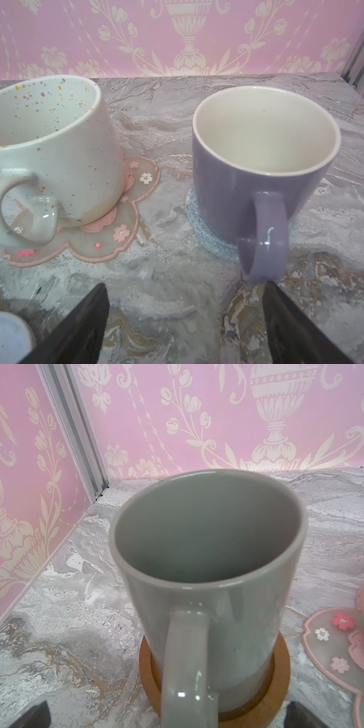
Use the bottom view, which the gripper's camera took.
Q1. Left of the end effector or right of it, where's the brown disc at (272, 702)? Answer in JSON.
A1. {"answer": "right"}

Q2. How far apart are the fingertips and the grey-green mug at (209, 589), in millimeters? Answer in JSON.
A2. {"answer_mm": 53}

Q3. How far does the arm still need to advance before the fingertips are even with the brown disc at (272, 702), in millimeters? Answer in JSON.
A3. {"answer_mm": 40}

